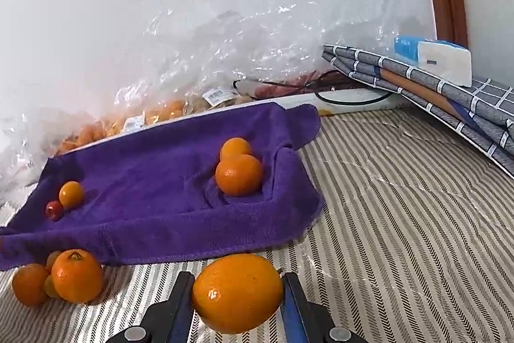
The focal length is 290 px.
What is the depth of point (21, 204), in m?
0.412
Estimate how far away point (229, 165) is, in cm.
23.6
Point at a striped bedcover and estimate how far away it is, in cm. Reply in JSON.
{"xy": [425, 247], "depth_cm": 16.1}
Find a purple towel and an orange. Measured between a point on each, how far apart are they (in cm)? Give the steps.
Purple towel: pixel (156, 205), depth ≈ 27.4 cm
Orange: pixel (238, 292), depth ≈ 9.9 cm
Gap across the image ≈ 8.7 cm
Depth gap = 27.4 − 9.9 = 17.5 cm
Straight-line distance = √(gap across the image² + depth gap²) = √(8.7² + 17.5²) = 19.5 cm
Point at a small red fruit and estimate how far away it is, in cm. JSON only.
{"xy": [53, 211], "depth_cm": 30.0}
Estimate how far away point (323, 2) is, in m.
0.407
